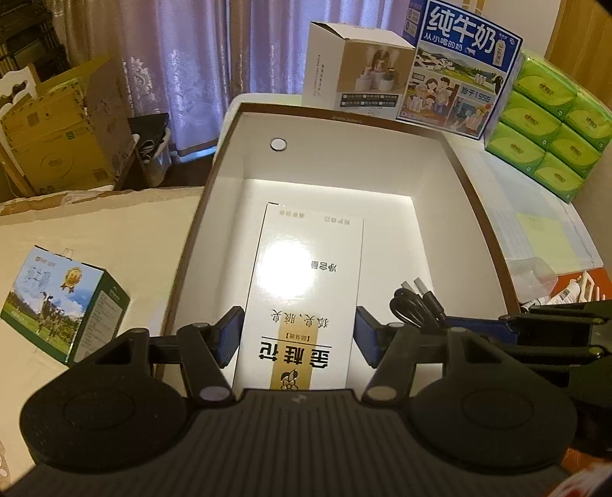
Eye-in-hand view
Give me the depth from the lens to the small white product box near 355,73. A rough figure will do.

That's 14 inches.

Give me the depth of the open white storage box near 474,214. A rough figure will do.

That's 9 inches.

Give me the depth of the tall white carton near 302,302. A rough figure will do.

That's 6 inches.

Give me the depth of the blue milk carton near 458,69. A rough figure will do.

That's 16 inches.

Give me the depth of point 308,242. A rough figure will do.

That's 6 inches.

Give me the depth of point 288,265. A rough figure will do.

That's 6 inches.

